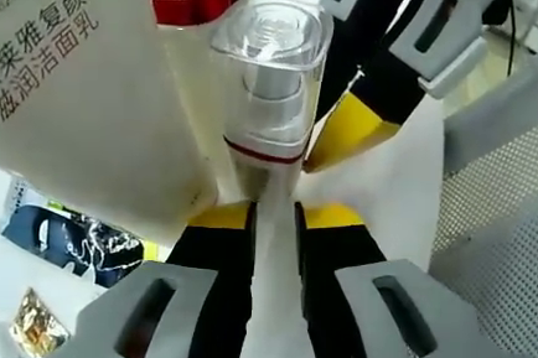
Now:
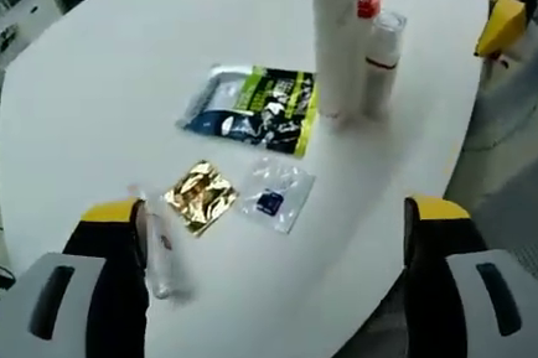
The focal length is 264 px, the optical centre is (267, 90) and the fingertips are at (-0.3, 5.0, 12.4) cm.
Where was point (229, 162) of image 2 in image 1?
[57, 298]
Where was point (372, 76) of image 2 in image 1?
[248, 165]
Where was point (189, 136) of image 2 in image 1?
[9, 248]
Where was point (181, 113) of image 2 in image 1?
[0, 210]
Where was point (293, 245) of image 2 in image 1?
out of view
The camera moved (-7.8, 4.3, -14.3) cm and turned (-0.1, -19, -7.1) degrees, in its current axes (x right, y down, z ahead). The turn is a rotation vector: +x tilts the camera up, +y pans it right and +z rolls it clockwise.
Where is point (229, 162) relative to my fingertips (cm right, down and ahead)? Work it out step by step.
Same point in image 1: (57, 298)
Lens distortion: too large to triangulate
Depth by eye ≈ 27.1 cm
Right of the camera ≈ -4.0 cm
Down from the camera ≈ 7.8 cm
From the fingertips = (right, down, depth) - fingertips = (-4.0, 7.8, 27.1) - (-0.3, 5.0, 12.4) = (-3.7, 2.8, 14.7) cm
Is that point where the fingertips would close? no
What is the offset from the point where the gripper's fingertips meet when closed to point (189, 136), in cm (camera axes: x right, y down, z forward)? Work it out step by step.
Same point in image 1: (9, 248)
Lens distortion: too large to triangulate
Depth by eye ≈ 30.2 cm
Right of the camera ≈ -9.3 cm
Down from the camera ≈ 5.6 cm
From the fingertips = (right, down, depth) - fingertips = (-9.3, 5.6, 30.2) - (-0.3, 5.0, 12.4) = (-9.0, 0.6, 17.8) cm
Is that point where the fingertips would close? no
